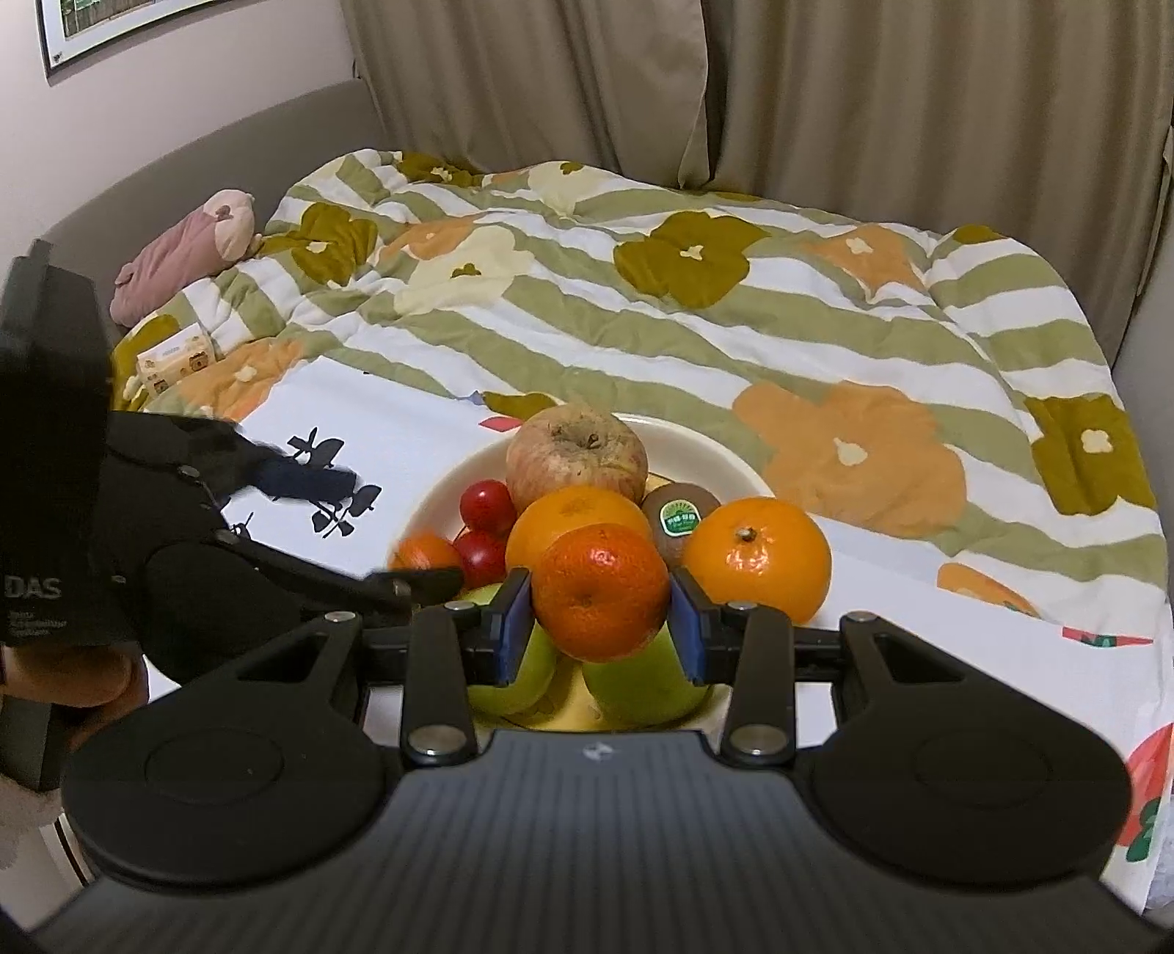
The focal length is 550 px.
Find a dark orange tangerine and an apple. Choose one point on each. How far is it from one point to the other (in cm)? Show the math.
Dark orange tangerine: at (599, 594), depth ≈ 12.5 cm
Apple: at (575, 455), depth ≈ 25.6 cm
Gap across the image ≈ 3.4 cm
Depth gap = 25.6 - 12.5 = 13.1 cm
Straight-line distance = √(gap across the image² + depth gap²) = √(3.4² + 13.1²) = 13.5 cm
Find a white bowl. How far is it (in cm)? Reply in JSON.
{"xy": [705, 448], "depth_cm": 29.9}
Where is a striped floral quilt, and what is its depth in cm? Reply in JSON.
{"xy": [734, 309], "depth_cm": 75.4}
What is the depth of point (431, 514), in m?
0.291
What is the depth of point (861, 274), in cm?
82.1
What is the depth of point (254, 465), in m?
0.203
